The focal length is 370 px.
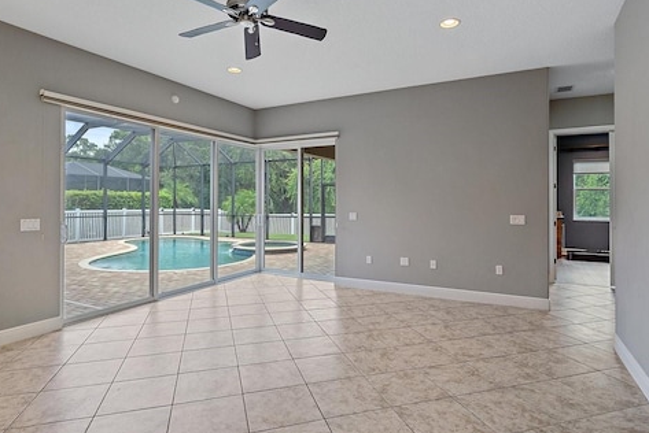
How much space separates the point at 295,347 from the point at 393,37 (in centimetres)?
309

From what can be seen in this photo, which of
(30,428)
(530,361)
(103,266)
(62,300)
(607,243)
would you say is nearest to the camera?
(30,428)

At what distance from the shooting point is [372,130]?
17.7 ft

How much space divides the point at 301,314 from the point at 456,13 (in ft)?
11.3

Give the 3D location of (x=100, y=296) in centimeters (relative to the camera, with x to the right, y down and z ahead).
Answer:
(-282, 100, 473)

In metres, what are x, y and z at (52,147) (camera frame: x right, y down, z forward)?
(-2.75, -0.71, 3.71)

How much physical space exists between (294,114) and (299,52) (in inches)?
88.1

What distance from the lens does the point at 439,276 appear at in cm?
498

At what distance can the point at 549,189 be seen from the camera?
14.6 ft

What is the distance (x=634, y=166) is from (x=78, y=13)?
460 cm

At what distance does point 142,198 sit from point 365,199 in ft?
10.1

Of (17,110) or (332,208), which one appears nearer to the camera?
(17,110)

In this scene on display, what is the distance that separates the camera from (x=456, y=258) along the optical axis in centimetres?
486

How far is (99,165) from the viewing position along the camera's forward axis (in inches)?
169

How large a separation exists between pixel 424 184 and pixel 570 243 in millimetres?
4729

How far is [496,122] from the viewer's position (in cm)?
454

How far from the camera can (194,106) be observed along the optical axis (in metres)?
5.28

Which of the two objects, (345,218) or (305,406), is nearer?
(305,406)

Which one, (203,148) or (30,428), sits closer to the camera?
(30,428)

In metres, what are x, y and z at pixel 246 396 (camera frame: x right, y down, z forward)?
(-0.52, 1.20, 2.52)

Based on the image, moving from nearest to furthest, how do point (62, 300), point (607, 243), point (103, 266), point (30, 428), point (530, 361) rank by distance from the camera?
point (30, 428)
point (530, 361)
point (62, 300)
point (103, 266)
point (607, 243)

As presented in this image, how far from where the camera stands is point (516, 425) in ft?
7.10

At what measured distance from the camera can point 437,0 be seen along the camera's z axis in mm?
2817
